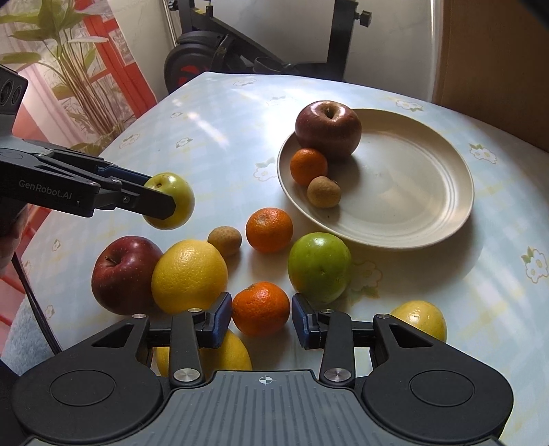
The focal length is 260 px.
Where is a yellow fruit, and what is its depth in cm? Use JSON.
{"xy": [189, 276], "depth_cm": 16.4}
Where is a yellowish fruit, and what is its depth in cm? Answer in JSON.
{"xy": [422, 315], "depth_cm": 12.2}
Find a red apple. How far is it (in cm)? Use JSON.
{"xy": [328, 127], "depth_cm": 21.1}
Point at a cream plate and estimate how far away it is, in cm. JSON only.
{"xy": [405, 183], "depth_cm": 21.8}
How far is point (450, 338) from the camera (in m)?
0.141
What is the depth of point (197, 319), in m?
0.101
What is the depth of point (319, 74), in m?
0.681
